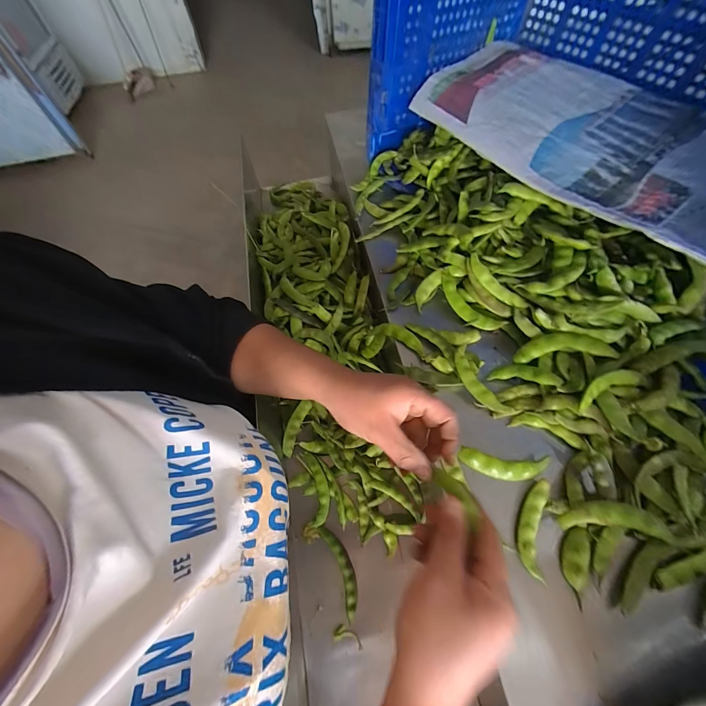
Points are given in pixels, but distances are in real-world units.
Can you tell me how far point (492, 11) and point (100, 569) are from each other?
2.596ft

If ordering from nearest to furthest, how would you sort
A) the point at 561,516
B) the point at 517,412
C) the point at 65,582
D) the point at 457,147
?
the point at 65,582
the point at 561,516
the point at 517,412
the point at 457,147

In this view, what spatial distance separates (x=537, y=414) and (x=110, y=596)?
387mm

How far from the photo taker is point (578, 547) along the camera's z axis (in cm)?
29.7

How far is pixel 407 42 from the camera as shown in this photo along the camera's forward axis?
1.457 ft

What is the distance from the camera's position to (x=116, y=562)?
15.4 centimetres

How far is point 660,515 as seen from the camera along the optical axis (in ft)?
1.01

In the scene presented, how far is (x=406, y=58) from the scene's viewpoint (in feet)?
1.50

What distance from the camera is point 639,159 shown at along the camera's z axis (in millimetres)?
410

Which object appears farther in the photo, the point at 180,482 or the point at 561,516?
the point at 561,516

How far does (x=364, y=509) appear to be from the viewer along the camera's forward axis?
0.45 m

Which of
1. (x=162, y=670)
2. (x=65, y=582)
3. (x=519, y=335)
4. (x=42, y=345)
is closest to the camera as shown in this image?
(x=65, y=582)

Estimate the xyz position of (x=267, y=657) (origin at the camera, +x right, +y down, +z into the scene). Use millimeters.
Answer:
(-53, 190, 194)

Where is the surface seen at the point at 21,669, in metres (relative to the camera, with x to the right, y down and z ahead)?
(-0.127, 0.121, 0.119)

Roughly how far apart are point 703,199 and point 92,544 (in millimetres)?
648

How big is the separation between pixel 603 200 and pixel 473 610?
0.47 meters

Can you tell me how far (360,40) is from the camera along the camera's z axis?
2.09 meters

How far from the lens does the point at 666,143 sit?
40.9 cm

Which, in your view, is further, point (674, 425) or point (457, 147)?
point (457, 147)

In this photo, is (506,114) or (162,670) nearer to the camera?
(162,670)

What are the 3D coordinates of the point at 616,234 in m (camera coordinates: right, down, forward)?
(0.348, -0.156, 0.412)

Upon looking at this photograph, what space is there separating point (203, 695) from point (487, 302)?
0.44 metres

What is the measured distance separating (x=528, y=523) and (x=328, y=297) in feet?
1.36
